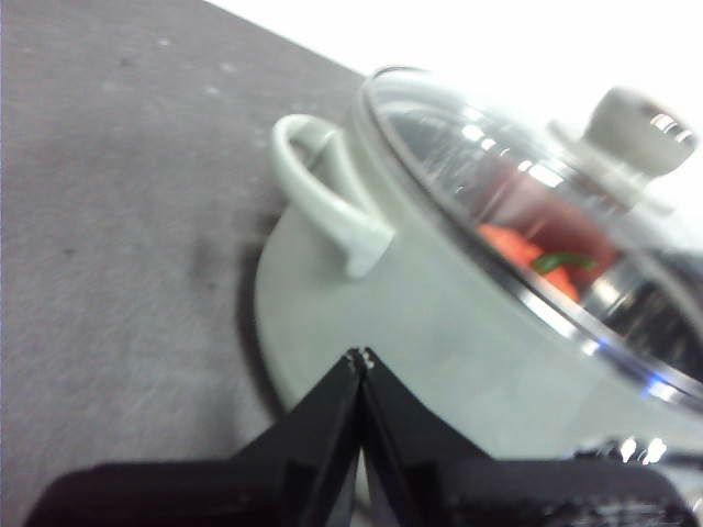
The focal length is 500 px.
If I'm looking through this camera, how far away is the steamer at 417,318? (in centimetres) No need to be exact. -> About 18 cm.
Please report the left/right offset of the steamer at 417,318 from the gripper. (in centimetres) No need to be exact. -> Right by 2 cm.
